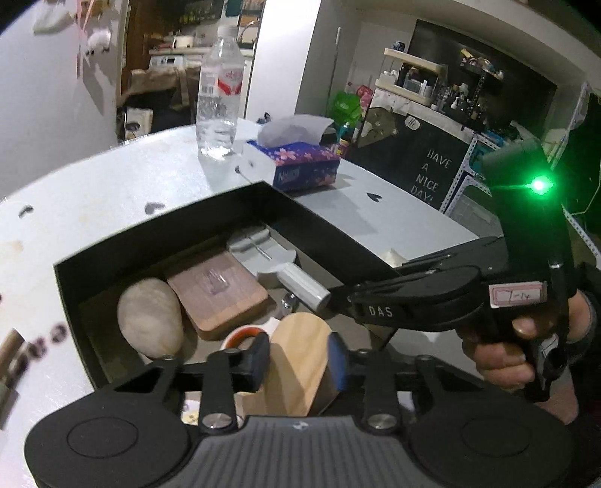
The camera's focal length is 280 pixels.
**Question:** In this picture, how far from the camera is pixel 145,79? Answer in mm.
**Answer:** Approximately 687 millimeters.

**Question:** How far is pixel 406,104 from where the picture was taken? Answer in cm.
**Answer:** Approximately 118.0 centimeters.

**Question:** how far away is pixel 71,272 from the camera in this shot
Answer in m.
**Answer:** Approximately 0.144 meters.

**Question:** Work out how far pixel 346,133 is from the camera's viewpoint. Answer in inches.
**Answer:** Approximately 58.5 inches.

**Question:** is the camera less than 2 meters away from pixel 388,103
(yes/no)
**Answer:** Yes.

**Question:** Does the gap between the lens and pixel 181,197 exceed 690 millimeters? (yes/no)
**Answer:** No.

